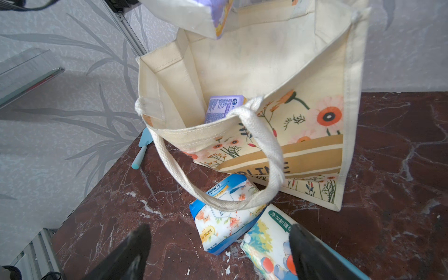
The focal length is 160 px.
**Question:** To get to the blue-white pack at (223, 223) in this view, which way must the canvas bag at (315, 150) slide, left or right?
A: left B: right
**Answer:** A

**Question:** With a reach of 47 centimeters from the fingertips, would the gripper be able to touch the colourful printed pack at (269, 243) without moving the arm?
A: No B: Yes
**Answer:** B

**Question:** After a forward step of 20 centimeters, would the gripper's fingertips sit short of the blue-white pack at (223, 223)?
A: No B: Yes
**Answer:** A

**Question:** Advancing 30 centimeters: do the gripper fingertips stop short of the canvas bag at (315, 150)?
A: Yes B: No
**Answer:** B

**Question:** To get to the canvas bag at (315, 150), what vertical direction in the photo does the blue-white pack at (223, 223) need to move in?
A: down B: up
**Answer:** B

